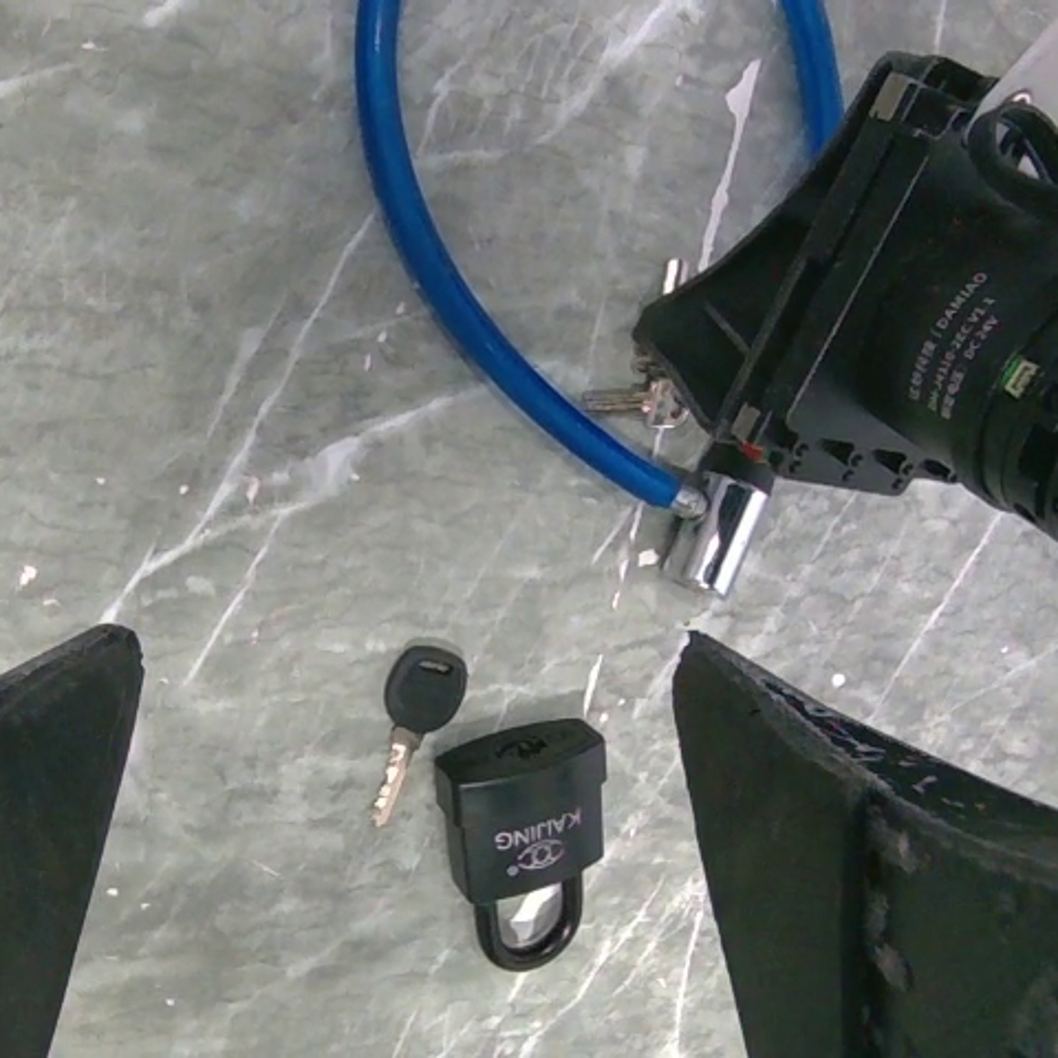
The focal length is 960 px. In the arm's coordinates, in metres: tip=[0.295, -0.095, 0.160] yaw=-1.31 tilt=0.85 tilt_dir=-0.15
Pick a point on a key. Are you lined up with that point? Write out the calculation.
Key: pixel (428, 671)
Where the gripper would land, going straight down: (221, 533)
Error right in the picture: about 0.065 m
Error up in the picture: about -0.047 m
Picture right, in the arm's axes = (cos(yaw), sin(yaw)) = (cos(-1.31), sin(-1.31)) = (0.258, -0.966)
Picture up, in the arm's axes = (-sin(yaw), cos(yaw)) = (0.966, 0.258)
Move = error right * picture right + error up * picture up = 0.065 * (0.258, -0.966) + (-0.047) * (0.966, 0.258) = (-0.029, -0.075) m
Target = tip + move = (0.295, -0.095) + (-0.029, -0.075) = (0.266, -0.170) m
Length of the move = sqrt((-0.029)^2 + (-0.075)^2) = 0.080 m
Lined up (within 0.02 m)? 0.080 >= 0.02, so no
